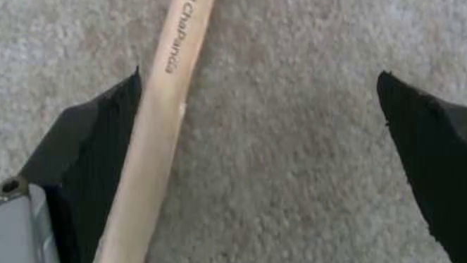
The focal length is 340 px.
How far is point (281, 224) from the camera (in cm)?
13.3
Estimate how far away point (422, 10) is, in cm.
14.0
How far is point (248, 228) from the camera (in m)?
0.133
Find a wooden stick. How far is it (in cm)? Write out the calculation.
Pixel: (133, 216)
Edge pixels: (149, 78), (187, 89)
Size in the image = √((187 - 149)² + (89 - 78)²) = 40 px
Real size ≈ 1.6 cm
Distance from the camera = focal length · real size / size in the image = 340 · 1.6 / 40 = 13.6 cm
